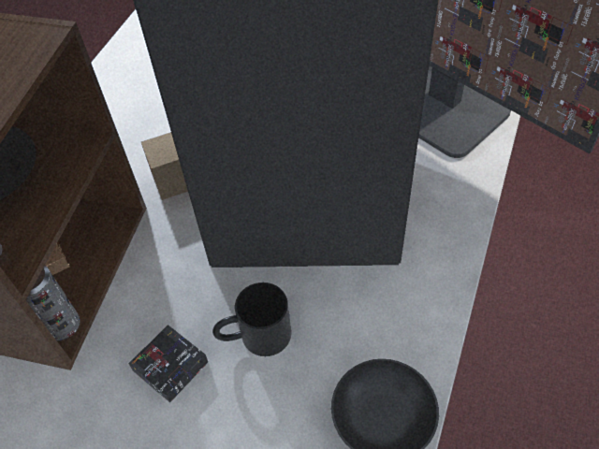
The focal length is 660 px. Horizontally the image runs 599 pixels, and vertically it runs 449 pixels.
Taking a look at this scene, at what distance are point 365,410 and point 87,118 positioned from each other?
55.3 cm

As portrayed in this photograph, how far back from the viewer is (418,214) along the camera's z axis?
105.6cm

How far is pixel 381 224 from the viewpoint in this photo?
36.09 inches

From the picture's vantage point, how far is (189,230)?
3.471ft

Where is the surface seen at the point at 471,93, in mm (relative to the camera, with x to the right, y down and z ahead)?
(315, -241, 1203)

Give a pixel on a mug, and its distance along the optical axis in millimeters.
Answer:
(259, 313), 957 millimeters

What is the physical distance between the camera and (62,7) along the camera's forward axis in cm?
248.3

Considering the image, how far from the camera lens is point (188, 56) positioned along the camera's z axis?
26.96 inches

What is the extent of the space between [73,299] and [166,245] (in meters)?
0.161

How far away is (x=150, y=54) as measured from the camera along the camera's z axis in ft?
2.257

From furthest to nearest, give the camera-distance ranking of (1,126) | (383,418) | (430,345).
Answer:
1. (430,345)
2. (383,418)
3. (1,126)

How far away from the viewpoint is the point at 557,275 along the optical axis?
1.690m

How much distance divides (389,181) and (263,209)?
0.176 meters

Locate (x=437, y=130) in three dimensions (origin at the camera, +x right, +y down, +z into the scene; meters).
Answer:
(0.242, -0.165, 1.150)

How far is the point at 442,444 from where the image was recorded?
144.7 cm

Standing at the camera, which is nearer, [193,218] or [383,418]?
[383,418]

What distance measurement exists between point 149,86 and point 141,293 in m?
0.466

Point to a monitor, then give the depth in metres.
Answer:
[512, 70], 1.014 metres

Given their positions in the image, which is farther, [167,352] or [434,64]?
[434,64]
